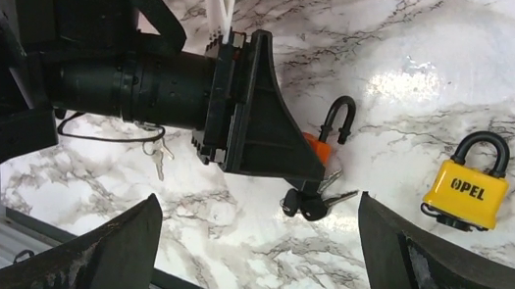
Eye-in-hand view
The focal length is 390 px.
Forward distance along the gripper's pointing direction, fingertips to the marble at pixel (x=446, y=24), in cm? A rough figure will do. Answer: 18 cm
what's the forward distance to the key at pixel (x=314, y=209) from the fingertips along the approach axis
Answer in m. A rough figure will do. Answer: 0.10 m
